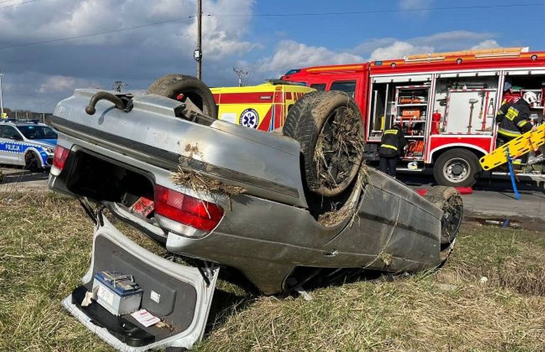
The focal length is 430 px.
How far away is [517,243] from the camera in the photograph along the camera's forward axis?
15.3 ft

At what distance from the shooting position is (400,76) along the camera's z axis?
10.1 m

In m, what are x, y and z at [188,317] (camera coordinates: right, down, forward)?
(-0.44, 0.74, 2.25)

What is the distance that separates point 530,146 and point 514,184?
819mm

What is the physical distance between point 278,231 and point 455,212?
257 cm

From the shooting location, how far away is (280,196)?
203 centimetres

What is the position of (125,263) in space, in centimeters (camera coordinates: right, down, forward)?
(-90, 53, 264)

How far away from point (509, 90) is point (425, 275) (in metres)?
7.64

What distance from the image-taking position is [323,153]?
2271 mm

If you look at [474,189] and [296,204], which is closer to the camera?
[296,204]

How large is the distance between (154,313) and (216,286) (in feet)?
2.36

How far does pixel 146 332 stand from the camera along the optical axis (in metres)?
2.26

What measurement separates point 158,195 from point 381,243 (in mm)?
1562

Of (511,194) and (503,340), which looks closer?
(503,340)

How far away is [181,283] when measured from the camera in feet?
7.54

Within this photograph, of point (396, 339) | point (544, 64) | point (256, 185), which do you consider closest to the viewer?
point (256, 185)

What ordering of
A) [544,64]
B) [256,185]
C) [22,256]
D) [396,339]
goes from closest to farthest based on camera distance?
[256,185], [396,339], [22,256], [544,64]

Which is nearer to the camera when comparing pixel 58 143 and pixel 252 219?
pixel 252 219

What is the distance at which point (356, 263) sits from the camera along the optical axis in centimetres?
275

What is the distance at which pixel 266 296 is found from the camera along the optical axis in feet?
9.00

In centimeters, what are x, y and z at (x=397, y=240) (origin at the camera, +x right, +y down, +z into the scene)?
(85, 44, 295)

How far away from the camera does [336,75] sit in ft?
35.0

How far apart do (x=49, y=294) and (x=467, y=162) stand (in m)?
8.91
